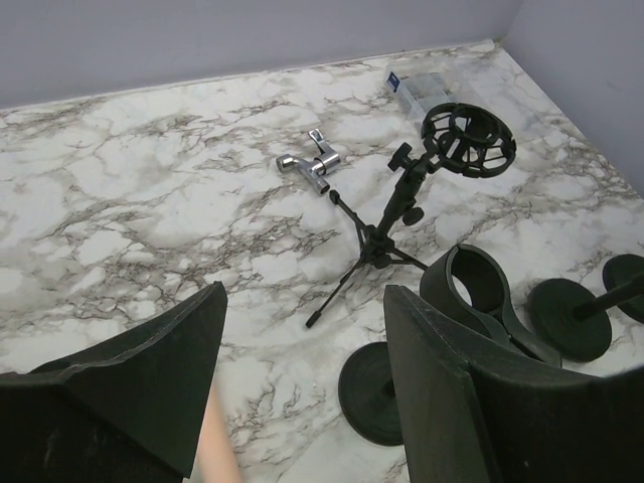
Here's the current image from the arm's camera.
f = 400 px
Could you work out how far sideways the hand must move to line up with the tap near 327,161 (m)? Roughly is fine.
Right by 0.01 metres.
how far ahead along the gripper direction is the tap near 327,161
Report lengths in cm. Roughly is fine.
37 centimetres.
